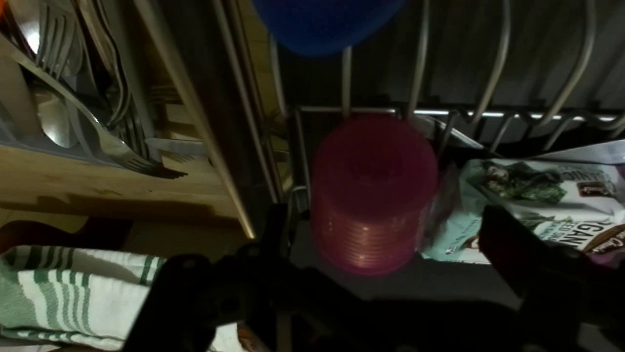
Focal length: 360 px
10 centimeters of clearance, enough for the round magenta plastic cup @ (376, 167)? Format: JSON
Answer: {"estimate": true}
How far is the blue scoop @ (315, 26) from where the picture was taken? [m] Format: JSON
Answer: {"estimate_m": 0.123}
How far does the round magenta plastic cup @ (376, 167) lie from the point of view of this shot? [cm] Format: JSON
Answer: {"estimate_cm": 16.3}
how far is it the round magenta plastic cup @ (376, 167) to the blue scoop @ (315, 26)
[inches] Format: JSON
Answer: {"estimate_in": 2.7}
